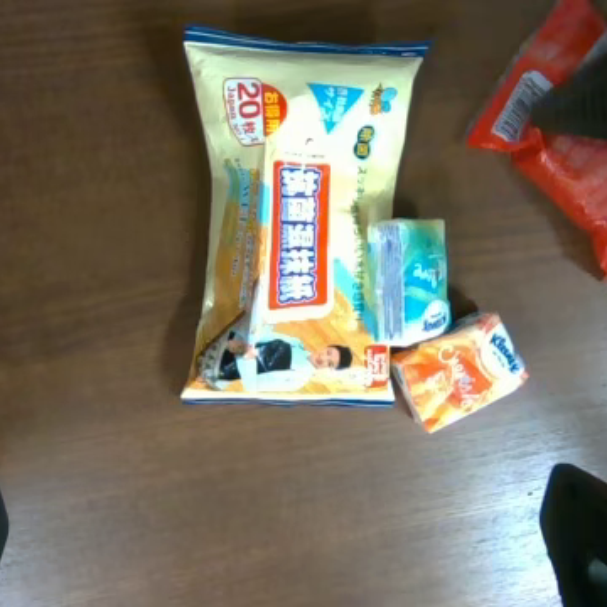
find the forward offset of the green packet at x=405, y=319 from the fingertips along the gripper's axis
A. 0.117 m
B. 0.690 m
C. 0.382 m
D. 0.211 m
D.
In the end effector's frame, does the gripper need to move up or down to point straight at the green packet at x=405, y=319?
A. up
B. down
B.
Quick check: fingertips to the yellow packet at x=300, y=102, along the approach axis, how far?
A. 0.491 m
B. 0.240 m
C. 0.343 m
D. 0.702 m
B.
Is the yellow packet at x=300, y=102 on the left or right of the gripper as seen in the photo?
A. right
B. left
A.
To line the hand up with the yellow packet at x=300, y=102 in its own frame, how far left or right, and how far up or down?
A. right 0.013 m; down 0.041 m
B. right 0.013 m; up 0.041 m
B.
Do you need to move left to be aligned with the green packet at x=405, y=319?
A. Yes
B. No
B.
